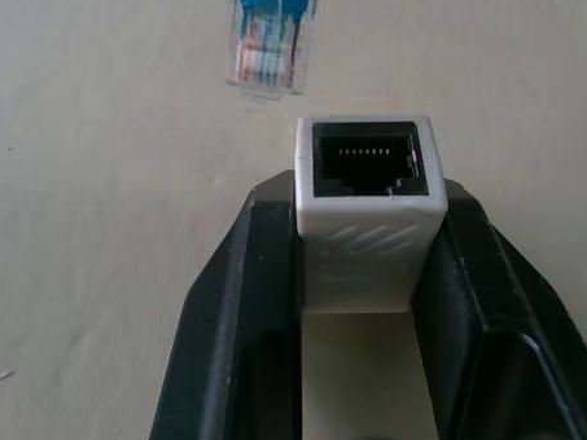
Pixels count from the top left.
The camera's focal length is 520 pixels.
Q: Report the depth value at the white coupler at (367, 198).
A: 7.0 centimeters.
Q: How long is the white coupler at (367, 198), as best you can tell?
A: 3.2 centimeters.
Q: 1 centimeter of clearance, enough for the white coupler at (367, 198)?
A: No.
